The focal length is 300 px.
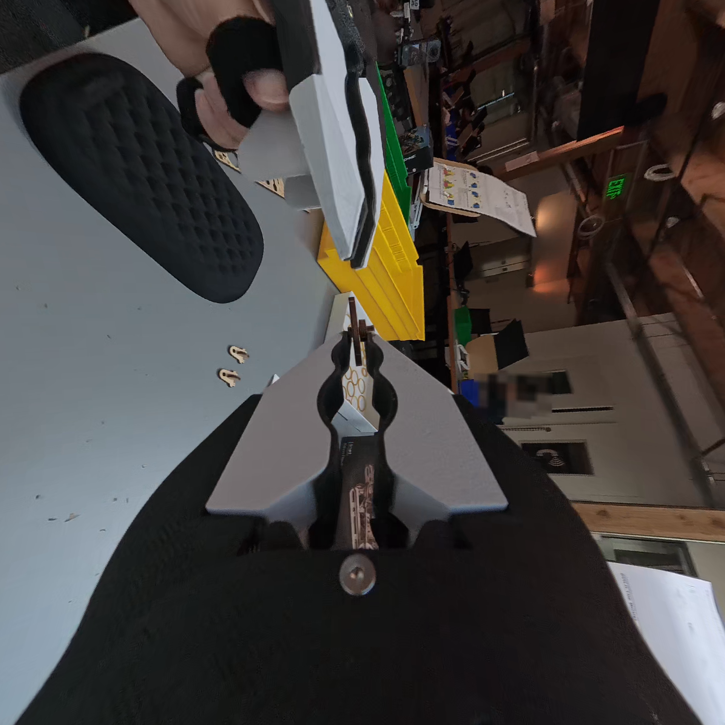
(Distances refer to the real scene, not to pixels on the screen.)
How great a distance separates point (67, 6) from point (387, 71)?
0.98 metres

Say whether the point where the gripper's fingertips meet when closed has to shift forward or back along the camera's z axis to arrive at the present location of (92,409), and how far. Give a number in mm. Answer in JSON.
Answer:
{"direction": "forward", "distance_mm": 42}

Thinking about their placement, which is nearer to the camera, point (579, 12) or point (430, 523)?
point (430, 523)

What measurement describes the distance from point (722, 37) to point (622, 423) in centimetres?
423.4

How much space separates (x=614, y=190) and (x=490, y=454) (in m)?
6.47

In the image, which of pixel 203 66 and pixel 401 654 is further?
pixel 203 66

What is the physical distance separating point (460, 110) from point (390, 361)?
6083 millimetres

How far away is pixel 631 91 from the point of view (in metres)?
3.79

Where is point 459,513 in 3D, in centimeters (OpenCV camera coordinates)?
(2.0, 3.1, 6.3)

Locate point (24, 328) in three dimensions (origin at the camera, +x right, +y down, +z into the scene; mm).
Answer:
(-191, -19, 172)

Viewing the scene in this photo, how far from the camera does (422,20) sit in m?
4.59

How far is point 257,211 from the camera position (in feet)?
1.21

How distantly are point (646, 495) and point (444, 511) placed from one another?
5.08 meters

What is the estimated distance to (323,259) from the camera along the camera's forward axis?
1.550 feet

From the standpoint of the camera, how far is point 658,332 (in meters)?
4.37

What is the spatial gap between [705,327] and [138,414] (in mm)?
5559

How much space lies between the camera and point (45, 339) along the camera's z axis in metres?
0.18

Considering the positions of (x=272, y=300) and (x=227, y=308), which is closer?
(x=227, y=308)

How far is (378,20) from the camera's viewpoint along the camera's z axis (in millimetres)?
665

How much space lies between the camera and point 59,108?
0.610 ft

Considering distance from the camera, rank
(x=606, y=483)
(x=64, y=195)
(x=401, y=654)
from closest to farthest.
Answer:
(x=401, y=654) < (x=64, y=195) < (x=606, y=483)

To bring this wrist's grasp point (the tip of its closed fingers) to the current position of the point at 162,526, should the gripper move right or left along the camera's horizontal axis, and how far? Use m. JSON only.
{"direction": "left", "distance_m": 0.038}

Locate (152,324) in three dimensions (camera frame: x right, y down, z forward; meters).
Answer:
(-0.163, -0.030, 0.236)

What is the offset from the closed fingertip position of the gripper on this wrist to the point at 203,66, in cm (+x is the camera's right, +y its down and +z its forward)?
(-7.9, -13.7, 0.1)

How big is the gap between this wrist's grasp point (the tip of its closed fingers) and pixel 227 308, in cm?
20.8

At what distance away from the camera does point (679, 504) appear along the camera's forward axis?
134.84 inches

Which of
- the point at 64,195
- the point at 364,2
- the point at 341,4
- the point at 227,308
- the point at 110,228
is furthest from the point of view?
the point at 227,308
